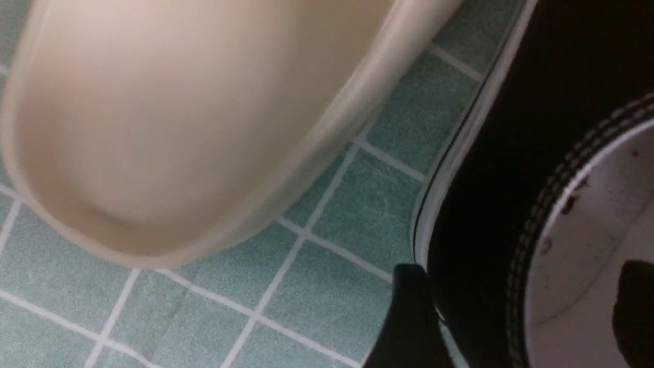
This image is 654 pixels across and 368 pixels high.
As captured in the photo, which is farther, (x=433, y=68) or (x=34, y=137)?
(x=433, y=68)

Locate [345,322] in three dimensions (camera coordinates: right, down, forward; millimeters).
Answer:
(7, 55, 191)

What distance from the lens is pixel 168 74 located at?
0.501 ft

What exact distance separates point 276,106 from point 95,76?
0.058 metres

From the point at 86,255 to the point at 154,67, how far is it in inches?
3.22

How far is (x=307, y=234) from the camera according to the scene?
0.181 meters

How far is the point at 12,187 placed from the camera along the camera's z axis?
175mm

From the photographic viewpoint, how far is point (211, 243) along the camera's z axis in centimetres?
14.4

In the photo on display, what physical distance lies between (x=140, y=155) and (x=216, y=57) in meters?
0.042

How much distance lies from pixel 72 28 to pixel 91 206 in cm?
5.5

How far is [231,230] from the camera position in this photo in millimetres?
143

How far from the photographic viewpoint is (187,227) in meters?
0.153

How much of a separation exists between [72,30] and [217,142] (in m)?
0.054

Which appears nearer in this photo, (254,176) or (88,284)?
(254,176)

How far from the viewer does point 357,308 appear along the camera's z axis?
0.189 meters

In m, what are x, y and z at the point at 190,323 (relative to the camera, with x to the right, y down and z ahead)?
(-0.056, 0.055, 0.190)

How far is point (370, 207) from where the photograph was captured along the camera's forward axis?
0.179 metres

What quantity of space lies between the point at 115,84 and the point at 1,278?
9.8cm

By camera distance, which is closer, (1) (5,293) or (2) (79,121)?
(2) (79,121)

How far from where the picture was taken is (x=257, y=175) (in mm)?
157

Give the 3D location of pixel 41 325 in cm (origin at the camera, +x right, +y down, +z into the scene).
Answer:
(-11.6, 5.6, 18.9)
